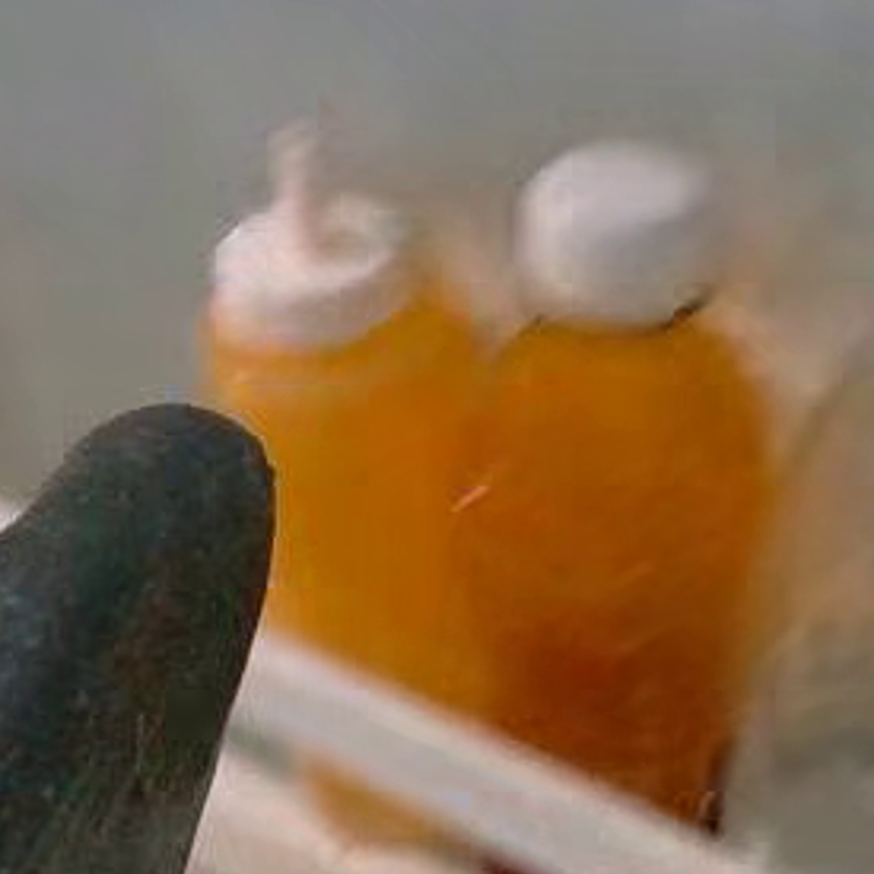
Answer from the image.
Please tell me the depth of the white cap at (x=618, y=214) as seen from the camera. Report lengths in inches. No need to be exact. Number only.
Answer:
8
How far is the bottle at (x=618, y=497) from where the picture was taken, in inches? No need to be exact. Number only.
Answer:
8
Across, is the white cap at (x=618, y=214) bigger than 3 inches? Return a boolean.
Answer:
False
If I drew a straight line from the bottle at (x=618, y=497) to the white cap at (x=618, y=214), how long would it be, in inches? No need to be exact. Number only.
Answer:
2
